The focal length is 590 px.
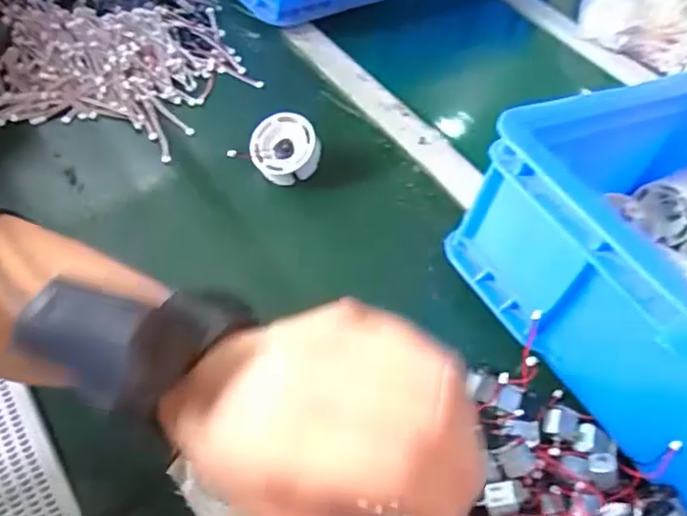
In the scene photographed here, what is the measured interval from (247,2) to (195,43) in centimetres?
9.9

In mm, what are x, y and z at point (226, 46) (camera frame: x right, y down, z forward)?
(-123, -221, 615)

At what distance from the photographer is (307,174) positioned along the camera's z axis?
502 mm

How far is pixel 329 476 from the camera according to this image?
15.9 centimetres

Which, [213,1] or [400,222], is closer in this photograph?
[400,222]

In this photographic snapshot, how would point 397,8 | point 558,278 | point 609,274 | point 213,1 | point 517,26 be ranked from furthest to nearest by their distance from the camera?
point 517,26, point 397,8, point 213,1, point 558,278, point 609,274

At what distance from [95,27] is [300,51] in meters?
0.208

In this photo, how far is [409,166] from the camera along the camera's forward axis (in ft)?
1.751

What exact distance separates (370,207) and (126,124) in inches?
9.12

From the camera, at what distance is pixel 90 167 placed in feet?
1.605

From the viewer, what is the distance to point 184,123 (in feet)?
1.768

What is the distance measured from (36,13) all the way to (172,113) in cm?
17.8

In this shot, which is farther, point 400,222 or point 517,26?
point 517,26

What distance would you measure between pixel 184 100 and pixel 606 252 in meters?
0.396

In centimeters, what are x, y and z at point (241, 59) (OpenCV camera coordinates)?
(-10.5, -20.4, 60.7)

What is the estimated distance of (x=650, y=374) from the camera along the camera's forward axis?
1.114 feet

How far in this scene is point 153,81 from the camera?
0.557 m

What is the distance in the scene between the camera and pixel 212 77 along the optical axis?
1.925 ft

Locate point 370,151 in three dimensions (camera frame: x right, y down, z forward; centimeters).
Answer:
(2.4, -9.8, 54.7)

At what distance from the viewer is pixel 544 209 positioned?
1.197 feet

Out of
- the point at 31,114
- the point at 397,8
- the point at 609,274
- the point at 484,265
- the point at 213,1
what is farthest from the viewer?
the point at 397,8

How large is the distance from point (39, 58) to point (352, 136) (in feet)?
0.985

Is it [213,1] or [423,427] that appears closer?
[423,427]
